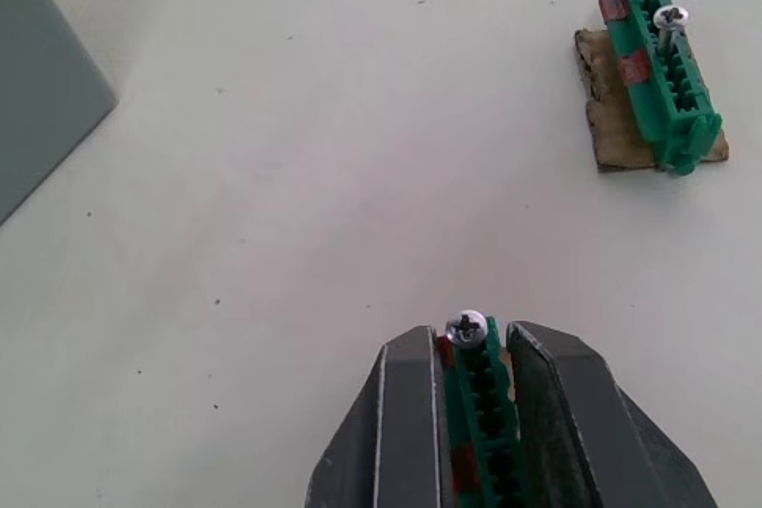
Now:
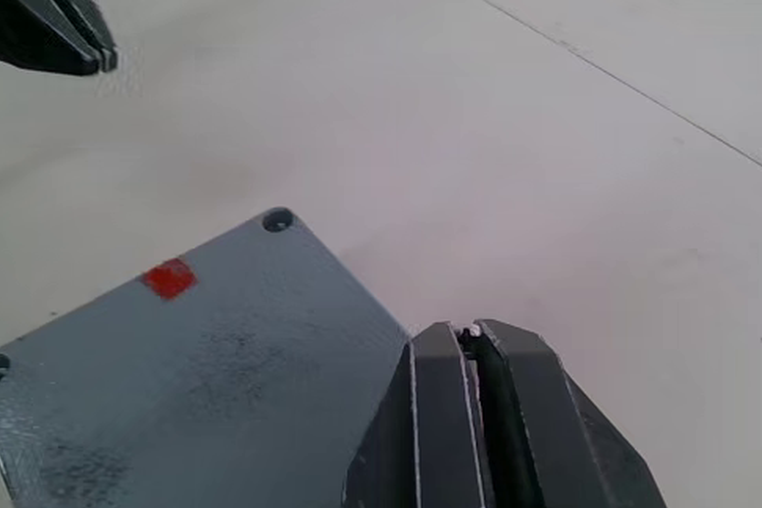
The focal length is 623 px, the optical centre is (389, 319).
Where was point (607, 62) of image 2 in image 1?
out of view
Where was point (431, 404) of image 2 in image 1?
on the gripper
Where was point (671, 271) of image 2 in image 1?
out of view
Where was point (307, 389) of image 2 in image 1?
out of view
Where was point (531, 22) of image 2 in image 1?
out of view
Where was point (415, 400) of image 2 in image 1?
on the gripper
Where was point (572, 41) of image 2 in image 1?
out of view
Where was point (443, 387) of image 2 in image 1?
on the gripper
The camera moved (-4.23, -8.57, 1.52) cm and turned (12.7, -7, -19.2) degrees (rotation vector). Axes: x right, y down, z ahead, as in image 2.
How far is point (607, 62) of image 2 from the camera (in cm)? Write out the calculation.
In image 1: out of view, so can't triangulate
Depth ≈ 29.1 cm
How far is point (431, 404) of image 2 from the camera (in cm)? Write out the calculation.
In image 1: it moves with the camera, so can't triangulate
Depth ≈ 7.4 cm
